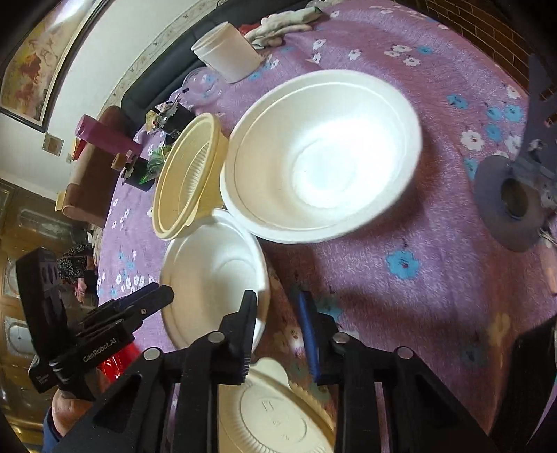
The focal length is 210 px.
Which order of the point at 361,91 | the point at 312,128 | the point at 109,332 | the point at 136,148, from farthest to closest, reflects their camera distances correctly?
the point at 136,148
the point at 312,128
the point at 361,91
the point at 109,332

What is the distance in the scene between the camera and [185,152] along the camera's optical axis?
0.243 m

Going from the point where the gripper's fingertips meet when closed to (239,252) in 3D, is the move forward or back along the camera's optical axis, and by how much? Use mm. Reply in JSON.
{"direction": "forward", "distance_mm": 53}

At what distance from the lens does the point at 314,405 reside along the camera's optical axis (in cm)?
9.3

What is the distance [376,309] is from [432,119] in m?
0.165

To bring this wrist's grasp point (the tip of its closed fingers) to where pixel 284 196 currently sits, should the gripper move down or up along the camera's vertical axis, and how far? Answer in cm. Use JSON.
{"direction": "up", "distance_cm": 7.5}

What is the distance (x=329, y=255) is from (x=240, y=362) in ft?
0.365

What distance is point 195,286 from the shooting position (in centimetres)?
19.4

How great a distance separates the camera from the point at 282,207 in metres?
0.174

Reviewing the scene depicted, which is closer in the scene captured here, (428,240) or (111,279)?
(428,240)

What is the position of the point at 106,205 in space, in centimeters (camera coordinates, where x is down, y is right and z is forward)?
(-24.4, -117.2, 112.5)

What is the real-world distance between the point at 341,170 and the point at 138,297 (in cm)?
23.1

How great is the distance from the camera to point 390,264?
0.135 meters

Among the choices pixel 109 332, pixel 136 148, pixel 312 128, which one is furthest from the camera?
pixel 136 148

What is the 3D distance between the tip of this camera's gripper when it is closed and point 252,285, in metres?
0.049

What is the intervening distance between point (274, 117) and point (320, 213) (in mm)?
98

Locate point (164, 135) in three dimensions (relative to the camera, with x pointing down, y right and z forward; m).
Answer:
(-0.245, -0.257, 0.407)

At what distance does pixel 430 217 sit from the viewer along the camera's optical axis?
11.3cm

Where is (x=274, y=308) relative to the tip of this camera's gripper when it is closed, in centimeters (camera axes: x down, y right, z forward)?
(1.8, -0.1, 3.5)

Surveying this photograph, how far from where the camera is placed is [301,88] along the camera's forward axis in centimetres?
15.5

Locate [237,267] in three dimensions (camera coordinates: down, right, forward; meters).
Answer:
(0.024, -0.033, 0.185)

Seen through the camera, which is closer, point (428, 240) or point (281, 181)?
point (428, 240)

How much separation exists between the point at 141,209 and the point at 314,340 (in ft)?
1.313

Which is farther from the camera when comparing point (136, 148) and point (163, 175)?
point (136, 148)

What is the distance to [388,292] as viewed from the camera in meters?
0.132

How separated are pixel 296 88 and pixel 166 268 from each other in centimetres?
20.9

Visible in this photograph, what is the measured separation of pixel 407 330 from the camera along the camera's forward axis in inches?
4.61
